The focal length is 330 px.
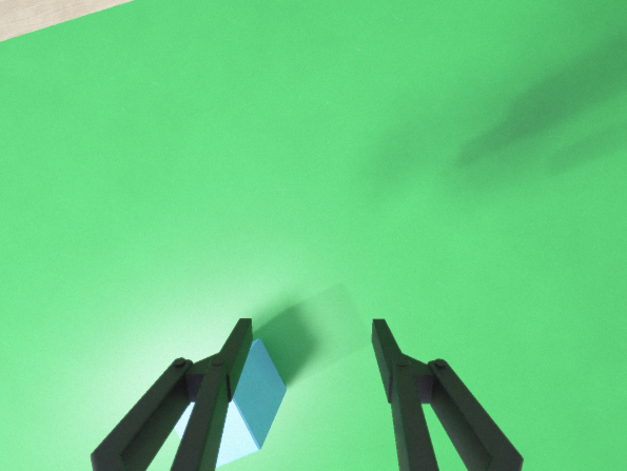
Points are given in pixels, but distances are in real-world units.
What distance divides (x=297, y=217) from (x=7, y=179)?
0.298 meters

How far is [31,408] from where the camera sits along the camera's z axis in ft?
1.124

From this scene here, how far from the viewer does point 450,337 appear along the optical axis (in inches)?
10.76

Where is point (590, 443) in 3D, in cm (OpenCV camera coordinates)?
(22.5, 16.9, 26.2)

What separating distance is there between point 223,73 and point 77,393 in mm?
347

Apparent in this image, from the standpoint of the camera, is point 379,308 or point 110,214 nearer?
point 379,308

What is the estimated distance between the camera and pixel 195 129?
0.296 m

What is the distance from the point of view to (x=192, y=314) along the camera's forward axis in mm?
308

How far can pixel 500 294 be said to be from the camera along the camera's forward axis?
0.265 meters

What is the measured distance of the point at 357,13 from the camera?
26.8 centimetres

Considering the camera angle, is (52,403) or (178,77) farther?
(52,403)

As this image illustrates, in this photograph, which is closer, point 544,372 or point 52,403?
point 544,372

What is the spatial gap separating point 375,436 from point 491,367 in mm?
118

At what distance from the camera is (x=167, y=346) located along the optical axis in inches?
12.36

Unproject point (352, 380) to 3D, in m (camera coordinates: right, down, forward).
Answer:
(0.035, 0.129, 0.288)

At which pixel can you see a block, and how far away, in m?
(248,407), 0.231 m

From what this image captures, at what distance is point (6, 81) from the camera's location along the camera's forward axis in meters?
0.322

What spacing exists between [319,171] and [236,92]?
0.102m
